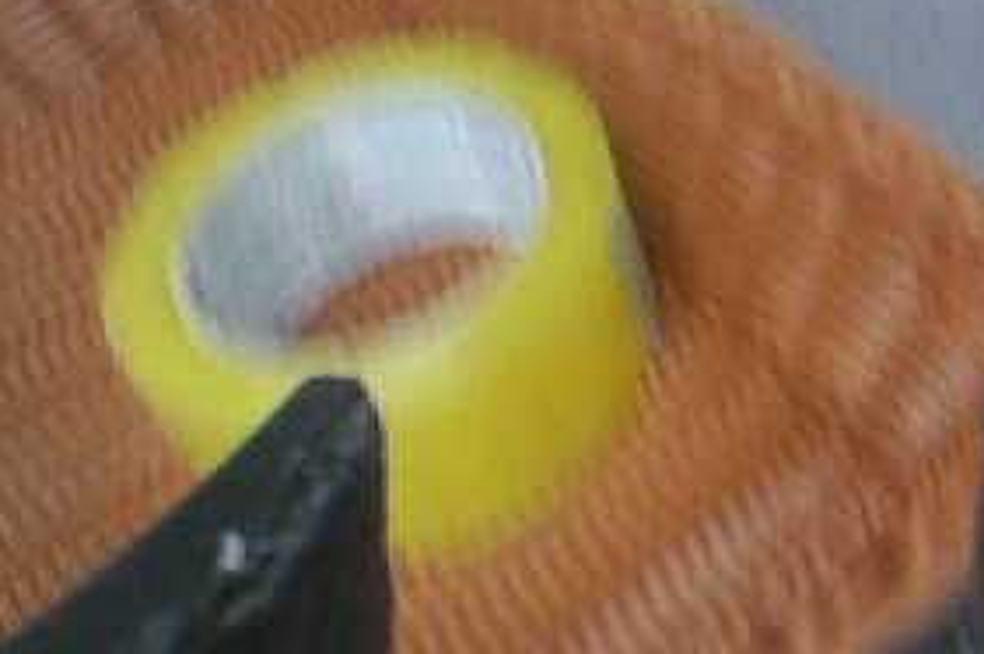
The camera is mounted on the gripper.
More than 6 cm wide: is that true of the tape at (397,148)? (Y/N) Y.
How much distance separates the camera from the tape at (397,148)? Depth: 39.4 cm.
